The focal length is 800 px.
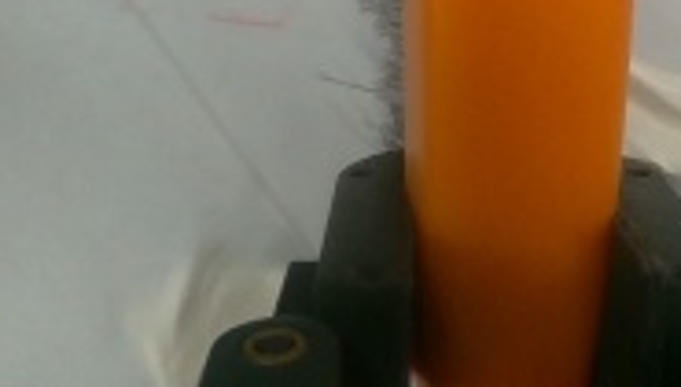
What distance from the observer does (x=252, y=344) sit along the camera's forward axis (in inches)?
2.90

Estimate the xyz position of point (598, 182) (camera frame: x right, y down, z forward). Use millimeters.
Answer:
(27, -1, 82)

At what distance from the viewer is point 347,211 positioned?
91 mm

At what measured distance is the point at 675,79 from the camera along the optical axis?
0.141 metres

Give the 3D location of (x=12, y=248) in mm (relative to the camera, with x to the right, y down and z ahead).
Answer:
(-74, 12, 190)

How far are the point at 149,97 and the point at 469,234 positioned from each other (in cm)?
11.5

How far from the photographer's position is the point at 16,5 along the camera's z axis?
19.6 centimetres

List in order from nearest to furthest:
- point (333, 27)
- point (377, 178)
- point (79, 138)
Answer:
point (377, 178)
point (333, 27)
point (79, 138)

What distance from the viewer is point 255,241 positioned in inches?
6.64

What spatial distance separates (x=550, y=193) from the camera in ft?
0.264

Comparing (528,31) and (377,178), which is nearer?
(528,31)

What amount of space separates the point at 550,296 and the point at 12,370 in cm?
14.3

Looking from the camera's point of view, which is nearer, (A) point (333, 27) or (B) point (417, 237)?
(B) point (417, 237)

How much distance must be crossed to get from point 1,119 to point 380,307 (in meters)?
0.147

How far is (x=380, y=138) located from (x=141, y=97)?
0.186 feet

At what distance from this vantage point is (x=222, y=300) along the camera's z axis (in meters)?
0.170

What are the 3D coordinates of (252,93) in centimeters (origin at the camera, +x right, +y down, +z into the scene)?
(-1.8, -2.1, 17.2)

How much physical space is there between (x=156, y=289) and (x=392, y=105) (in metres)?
0.064

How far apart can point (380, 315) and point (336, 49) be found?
0.324ft

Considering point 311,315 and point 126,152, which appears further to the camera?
point 126,152

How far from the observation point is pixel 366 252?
0.082m

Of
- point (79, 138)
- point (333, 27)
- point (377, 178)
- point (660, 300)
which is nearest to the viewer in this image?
point (660, 300)

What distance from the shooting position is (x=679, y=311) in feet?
0.236
